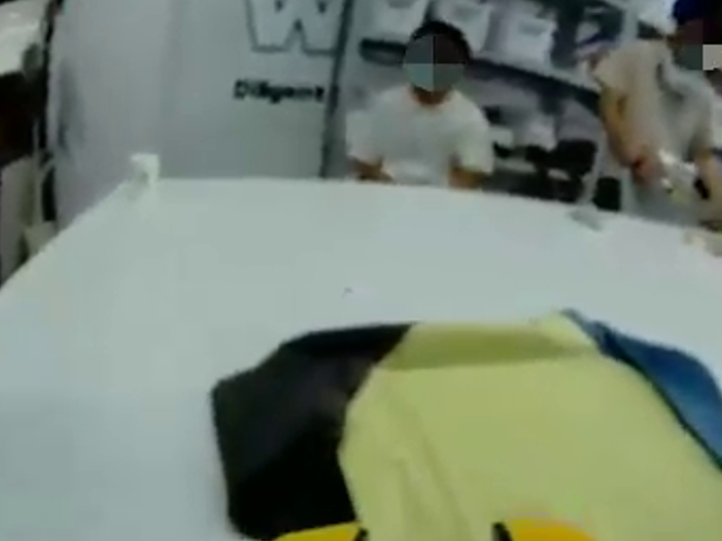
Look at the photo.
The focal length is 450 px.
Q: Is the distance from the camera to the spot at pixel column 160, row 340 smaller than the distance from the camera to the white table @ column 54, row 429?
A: no
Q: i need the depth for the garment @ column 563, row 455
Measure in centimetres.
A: 31.4cm
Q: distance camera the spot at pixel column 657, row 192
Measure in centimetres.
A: 132.9cm
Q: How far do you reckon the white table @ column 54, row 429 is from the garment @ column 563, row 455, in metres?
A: 0.418m
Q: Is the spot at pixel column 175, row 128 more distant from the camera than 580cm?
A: no
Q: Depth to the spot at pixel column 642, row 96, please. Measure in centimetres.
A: 134.2cm
